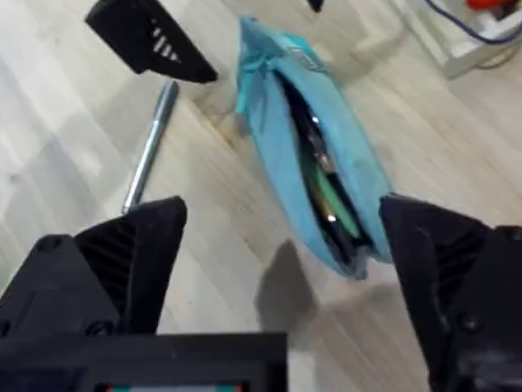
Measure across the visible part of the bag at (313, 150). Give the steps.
Actual span: about 20.9 cm
Opposite edges: (247, 18), (366, 256)
Span in pixels = sqrt((366 - 247)^2 + (256 - 18)^2) = 266 px
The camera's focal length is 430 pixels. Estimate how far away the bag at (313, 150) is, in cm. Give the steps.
Distance = focal length * actual span / span in pixels = 430 * 20.9 / 266 = 33.8 cm
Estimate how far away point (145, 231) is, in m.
0.16
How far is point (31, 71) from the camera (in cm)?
48.6
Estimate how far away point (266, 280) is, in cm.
37.7
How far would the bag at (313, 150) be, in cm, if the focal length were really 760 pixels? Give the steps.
Distance = focal length * actual span / span in pixels = 760 * 20.9 / 266 = 59.7 cm
